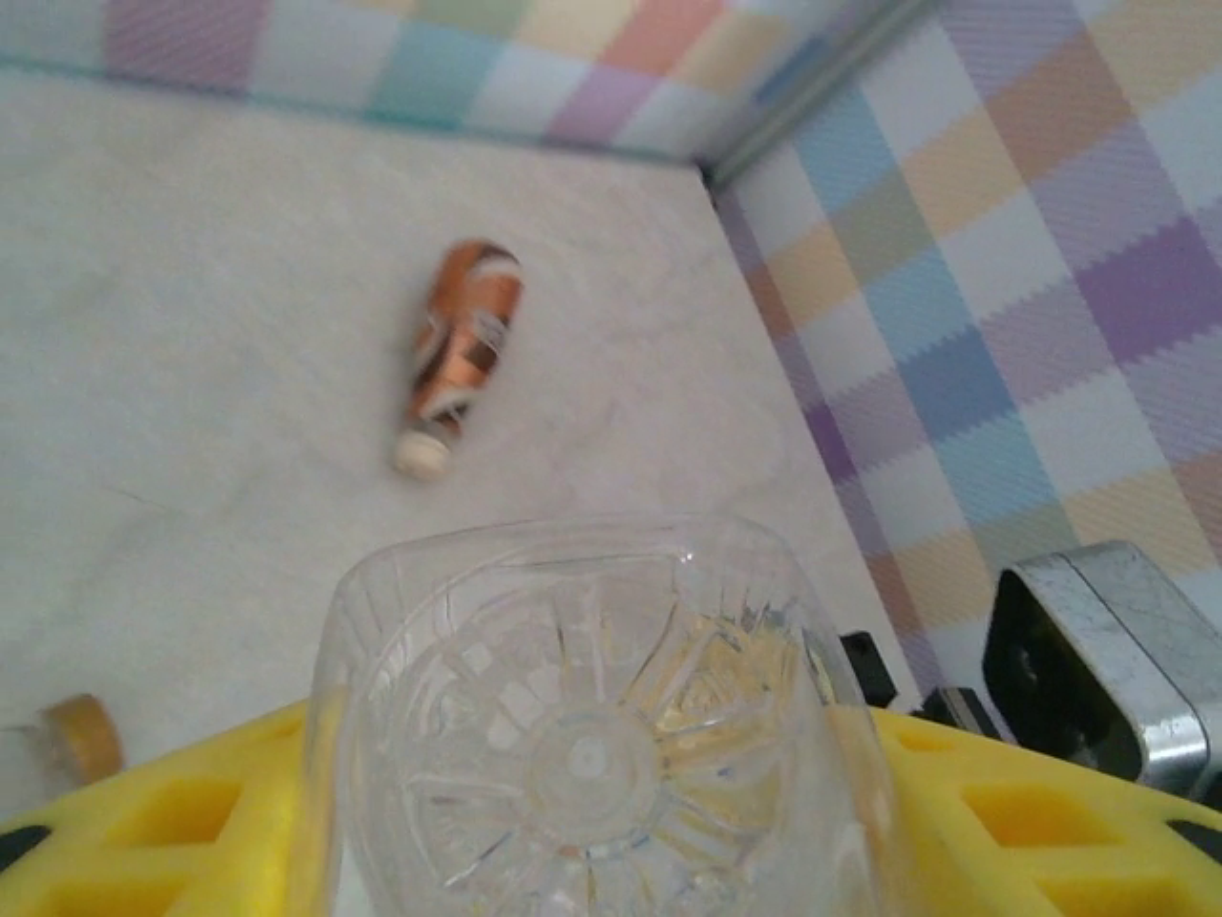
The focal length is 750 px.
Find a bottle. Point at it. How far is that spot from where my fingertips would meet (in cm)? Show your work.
Where the fingertips would meet: pixel (606, 744), depth ≈ 9.3 cm
Bottle: pixel (478, 287), depth ≈ 49.1 cm
Ahead = object depth − fingertip depth = 49.1 − 9.3 = 39.8 cm
Right of the fingertips ≈ -8.1 cm
Down from the fingertips ≈ -14.9 cm
Distance = √(ahead² + right² + down²) = √(39.8² + (-8.1)² + (-14.9)²) = 43.3 cm
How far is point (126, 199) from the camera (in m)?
0.44
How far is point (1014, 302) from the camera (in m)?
0.67
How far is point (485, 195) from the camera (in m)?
0.61
